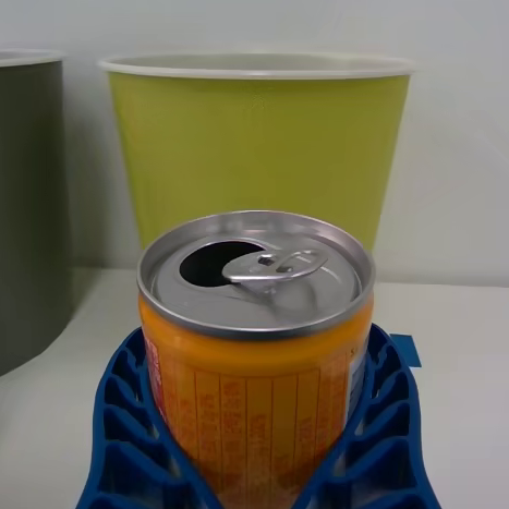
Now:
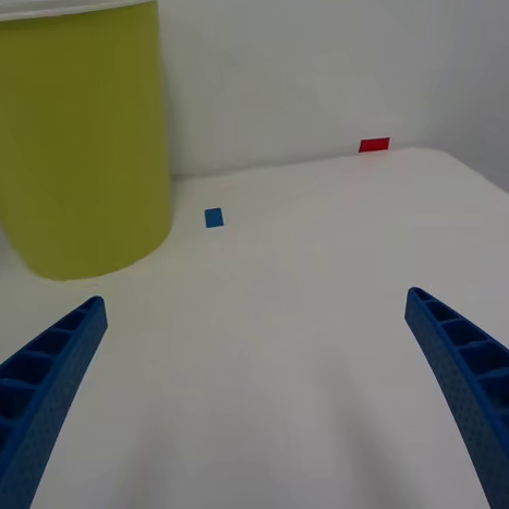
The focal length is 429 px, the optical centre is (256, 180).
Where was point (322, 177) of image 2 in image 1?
out of view
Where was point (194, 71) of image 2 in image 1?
[397, 152]
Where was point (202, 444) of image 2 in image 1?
out of view
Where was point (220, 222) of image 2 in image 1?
[416, 361]
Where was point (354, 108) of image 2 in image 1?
out of view
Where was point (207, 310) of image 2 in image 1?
out of view
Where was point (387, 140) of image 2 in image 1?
out of view
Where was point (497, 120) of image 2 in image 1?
out of view
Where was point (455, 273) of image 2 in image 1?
out of view
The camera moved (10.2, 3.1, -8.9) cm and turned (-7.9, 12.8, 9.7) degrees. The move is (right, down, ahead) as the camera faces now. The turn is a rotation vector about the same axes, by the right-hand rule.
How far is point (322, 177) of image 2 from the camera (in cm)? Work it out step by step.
Same point in image 1: out of view, so can't triangulate
Depth: about 54.2 cm
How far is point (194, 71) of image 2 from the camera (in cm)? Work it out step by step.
Same point in image 1: (397, 152)
Lens distortion: small
With the camera's turn undone = (397, 152) rotated by (7.9, -12.8, -9.7) degrees = (287, 79)
Parallax in x = 287 - 194 = 93 px
Pixels from centre = 287 - 256 = 31 px
Depth = (focal length * move right - pixels from centre * move ahead) / parallax = (429 * 10.2 - 31 * (-8.9)) / 93 = (4375.8 - (-275.9)) / 93 = 4651.7 / 93 = 50.0 cm
